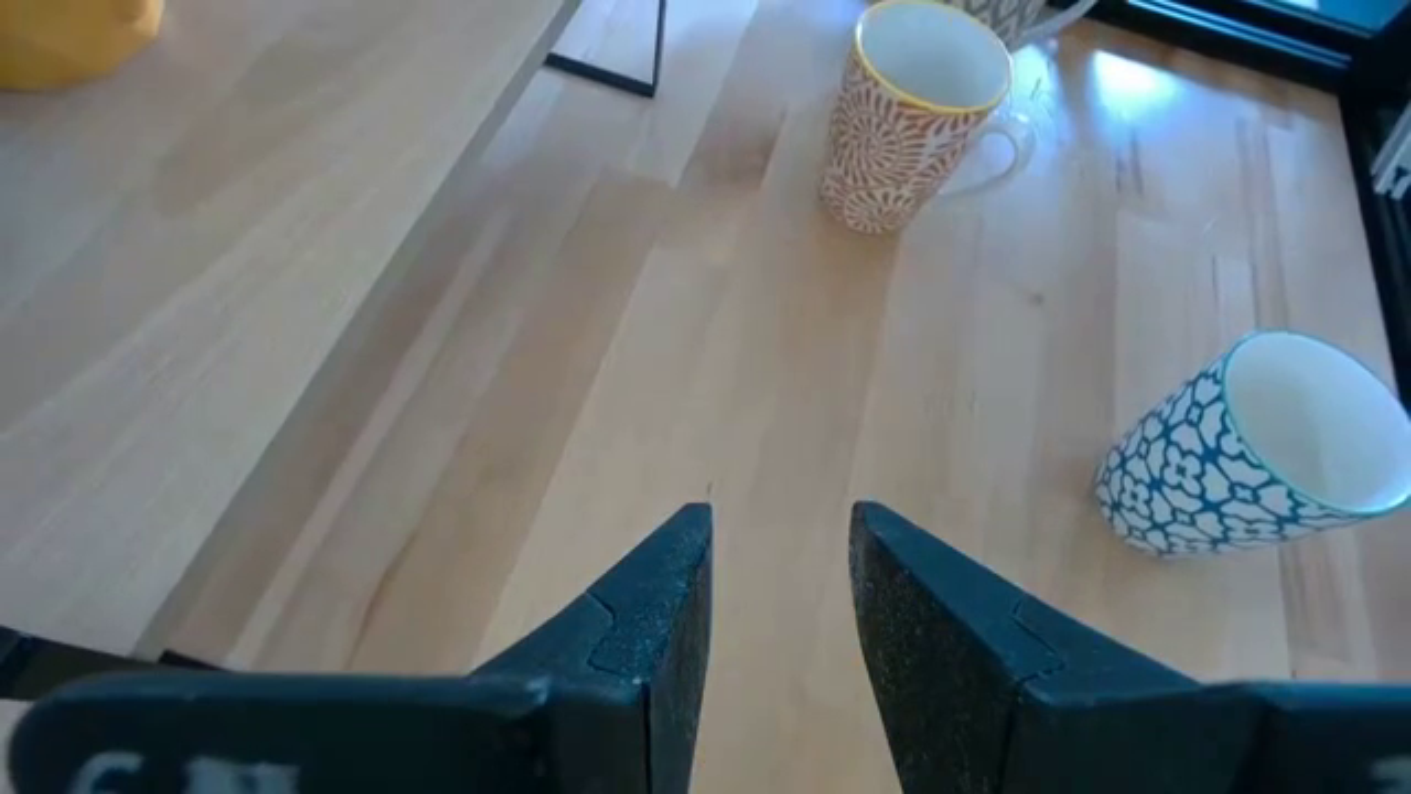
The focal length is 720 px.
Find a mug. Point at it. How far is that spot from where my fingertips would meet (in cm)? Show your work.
Where the fingertips would meet: pixel (777, 529), depth ≈ 11.0 cm
Mug: pixel (1262, 462), depth ≈ 27.9 cm
Ahead = object depth − fingertip depth = 27.9 − 11.0 = 16.9 cm
Right of the fingertips ≈ 20.8 cm
Down from the fingertips ≈ 0.4 cm
Total distance = √(ahead² + right² + down²) = √(16.9² + 20.8² + 0.4²) = 26.8 cm
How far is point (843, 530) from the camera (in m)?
0.354
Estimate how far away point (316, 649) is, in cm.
29.8
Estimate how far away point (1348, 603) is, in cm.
37.6
